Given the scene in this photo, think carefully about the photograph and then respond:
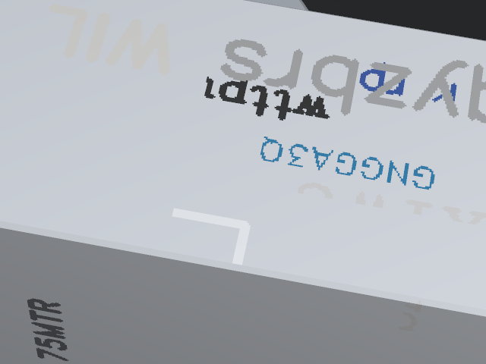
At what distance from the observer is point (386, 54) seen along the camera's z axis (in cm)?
25.5

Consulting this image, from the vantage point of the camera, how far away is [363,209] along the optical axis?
0.237m

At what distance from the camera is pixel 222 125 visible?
0.245 metres

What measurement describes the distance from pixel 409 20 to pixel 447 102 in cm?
80.6

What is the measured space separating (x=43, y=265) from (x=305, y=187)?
4.6cm

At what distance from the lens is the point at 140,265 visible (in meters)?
0.236

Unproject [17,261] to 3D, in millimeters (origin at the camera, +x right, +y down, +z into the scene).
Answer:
(-38, 13, 243)

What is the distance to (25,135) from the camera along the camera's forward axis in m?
0.243

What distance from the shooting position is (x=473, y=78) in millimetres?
253

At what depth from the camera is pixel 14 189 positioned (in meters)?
0.237

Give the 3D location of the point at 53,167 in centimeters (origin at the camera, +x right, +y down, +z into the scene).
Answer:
(-3.1, -0.2, 24.0)

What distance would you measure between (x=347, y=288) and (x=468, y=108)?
0.042 meters

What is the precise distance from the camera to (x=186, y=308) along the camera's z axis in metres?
0.245

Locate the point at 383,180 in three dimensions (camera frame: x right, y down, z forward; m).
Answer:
(0.023, 0.000, 0.241)

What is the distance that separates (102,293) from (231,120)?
3.7cm

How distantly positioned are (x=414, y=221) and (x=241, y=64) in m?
0.042

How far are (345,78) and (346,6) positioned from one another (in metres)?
0.899

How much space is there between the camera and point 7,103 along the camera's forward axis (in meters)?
0.246
